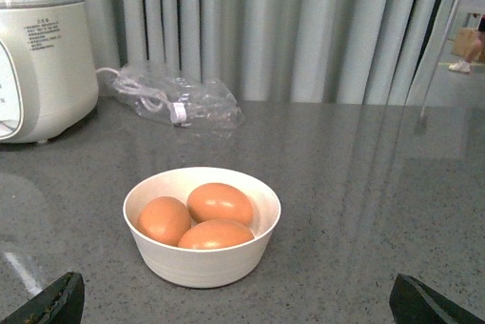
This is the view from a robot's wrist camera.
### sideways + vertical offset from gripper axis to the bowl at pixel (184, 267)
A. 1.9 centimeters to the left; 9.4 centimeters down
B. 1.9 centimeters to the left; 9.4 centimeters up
A.

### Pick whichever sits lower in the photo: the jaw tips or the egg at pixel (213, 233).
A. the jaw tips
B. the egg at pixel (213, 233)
A.

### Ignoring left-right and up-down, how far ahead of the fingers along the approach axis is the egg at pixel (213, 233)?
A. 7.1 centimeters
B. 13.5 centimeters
B.

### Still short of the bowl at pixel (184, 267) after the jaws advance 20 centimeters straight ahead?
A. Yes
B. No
B.

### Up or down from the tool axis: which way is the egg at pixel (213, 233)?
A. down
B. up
A.

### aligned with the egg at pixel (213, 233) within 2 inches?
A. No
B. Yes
A.

